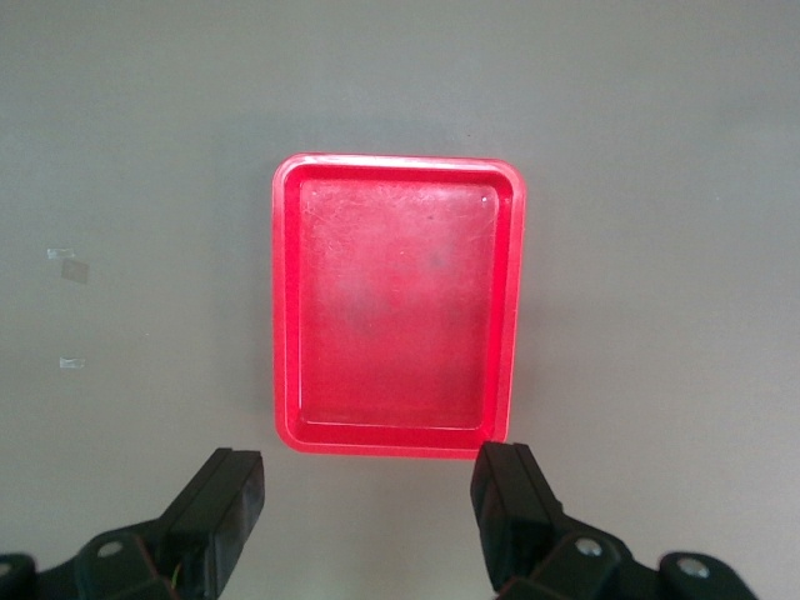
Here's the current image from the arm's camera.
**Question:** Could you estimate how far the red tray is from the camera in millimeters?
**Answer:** 539 mm.

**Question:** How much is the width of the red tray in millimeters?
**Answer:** 263 mm.

